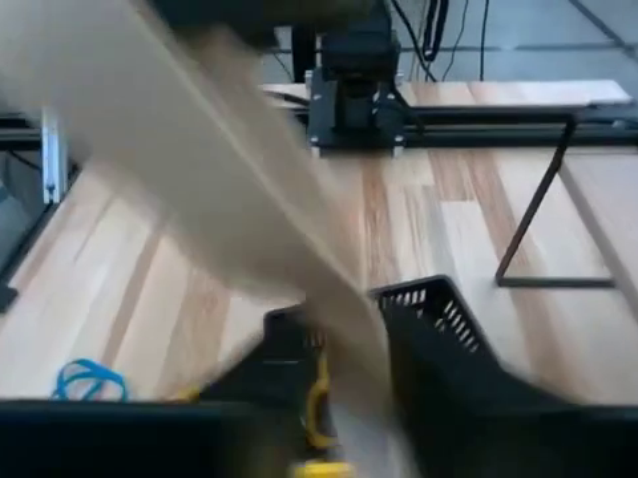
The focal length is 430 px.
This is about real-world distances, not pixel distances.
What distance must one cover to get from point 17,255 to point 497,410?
1.726 ft

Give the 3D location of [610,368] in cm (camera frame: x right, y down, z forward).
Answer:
(23.8, 10.6, 35.7)

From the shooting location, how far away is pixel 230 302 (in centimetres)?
40.8

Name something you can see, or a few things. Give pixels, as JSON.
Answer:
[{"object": "flat strip", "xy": [186, 158]}, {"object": "black mesh tray", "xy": [439, 325]}]

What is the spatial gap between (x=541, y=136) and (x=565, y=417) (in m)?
0.61

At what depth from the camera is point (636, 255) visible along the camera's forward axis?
9.77 inches

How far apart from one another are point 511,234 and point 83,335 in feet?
1.43

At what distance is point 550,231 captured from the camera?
1.530ft

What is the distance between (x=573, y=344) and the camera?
0.37 meters

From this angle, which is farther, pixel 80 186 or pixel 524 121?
pixel 524 121

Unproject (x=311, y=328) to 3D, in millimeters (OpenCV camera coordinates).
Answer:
(-2, 20, 98)

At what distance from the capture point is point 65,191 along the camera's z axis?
0.52m

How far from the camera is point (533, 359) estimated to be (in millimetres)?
364

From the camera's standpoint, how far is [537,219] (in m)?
0.48

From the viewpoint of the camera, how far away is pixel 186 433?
0.03 m

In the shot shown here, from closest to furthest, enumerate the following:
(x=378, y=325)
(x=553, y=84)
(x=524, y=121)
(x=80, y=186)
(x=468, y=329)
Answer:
1. (x=378, y=325)
2. (x=468, y=329)
3. (x=80, y=186)
4. (x=524, y=121)
5. (x=553, y=84)

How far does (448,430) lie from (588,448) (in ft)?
0.10

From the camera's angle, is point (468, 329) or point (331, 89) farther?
point (331, 89)
